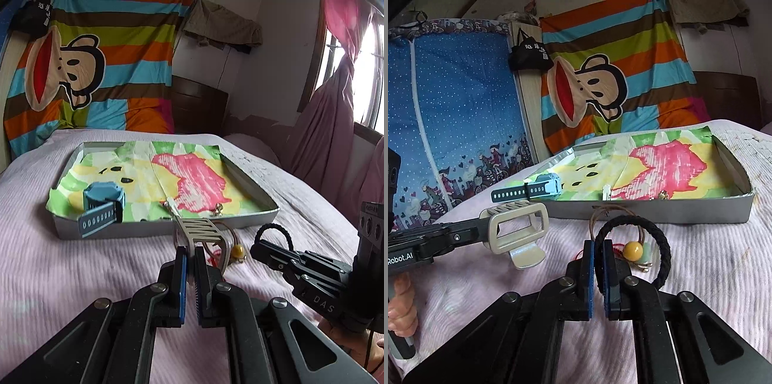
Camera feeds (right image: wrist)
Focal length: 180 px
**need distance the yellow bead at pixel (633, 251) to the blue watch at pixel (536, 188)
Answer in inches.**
Roughly 6.4 inches in a straight line.

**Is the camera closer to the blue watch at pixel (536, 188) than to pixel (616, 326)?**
no

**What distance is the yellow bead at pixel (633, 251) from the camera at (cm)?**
The camera is 14.5 centimetres from the yellow bead at pixel (633, 251).

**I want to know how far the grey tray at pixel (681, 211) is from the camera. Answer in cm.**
Close to 15.3 centimetres.

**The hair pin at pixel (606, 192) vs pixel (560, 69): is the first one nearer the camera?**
yes

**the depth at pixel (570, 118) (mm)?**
Its depth is about 1330 millimetres.

